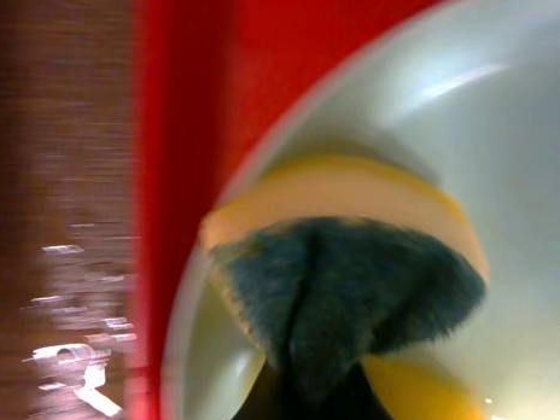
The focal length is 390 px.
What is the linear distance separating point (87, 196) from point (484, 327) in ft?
0.360

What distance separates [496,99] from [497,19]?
1.7 centimetres

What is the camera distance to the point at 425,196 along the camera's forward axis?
0.091 meters

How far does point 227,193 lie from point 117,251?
0.118 ft

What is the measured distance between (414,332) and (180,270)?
0.204 feet

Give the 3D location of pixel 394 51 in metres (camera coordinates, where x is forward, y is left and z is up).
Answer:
(0.088, -0.027, 0.037)

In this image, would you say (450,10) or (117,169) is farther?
(117,169)

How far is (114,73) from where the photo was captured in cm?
10.4

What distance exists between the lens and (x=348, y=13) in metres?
0.092

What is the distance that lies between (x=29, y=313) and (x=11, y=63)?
68 millimetres

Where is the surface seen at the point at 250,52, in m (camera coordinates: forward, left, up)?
(0.097, 0.007, 0.038)

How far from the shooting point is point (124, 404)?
0.119 meters

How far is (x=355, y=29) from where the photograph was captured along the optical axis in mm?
91

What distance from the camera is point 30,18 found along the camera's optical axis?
4.11 inches

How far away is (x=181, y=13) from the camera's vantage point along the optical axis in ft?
0.321

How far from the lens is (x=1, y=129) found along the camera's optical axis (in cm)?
11.1

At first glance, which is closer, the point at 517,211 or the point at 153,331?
the point at 517,211

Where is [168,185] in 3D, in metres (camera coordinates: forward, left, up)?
(0.104, 0.028, 0.006)

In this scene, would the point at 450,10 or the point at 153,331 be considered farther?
the point at 153,331

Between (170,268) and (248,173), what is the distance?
3.3 centimetres

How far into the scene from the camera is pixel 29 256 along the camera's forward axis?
0.379ft
